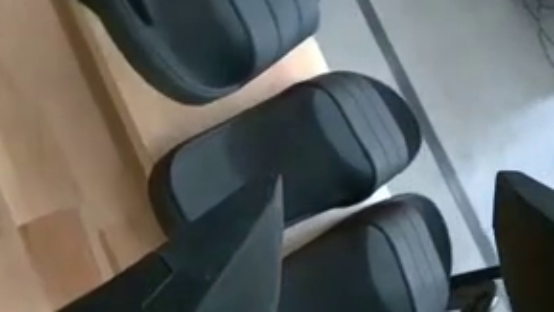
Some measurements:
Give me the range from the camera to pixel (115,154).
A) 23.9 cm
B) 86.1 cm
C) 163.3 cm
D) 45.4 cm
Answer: D
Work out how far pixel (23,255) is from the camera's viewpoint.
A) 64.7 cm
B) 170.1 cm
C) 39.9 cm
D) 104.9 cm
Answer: C
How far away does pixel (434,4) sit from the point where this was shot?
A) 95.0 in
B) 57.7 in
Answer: A
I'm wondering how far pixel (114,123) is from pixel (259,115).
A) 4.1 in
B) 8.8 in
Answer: A
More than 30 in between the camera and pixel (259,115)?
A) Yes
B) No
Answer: B
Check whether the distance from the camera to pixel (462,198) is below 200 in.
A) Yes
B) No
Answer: A
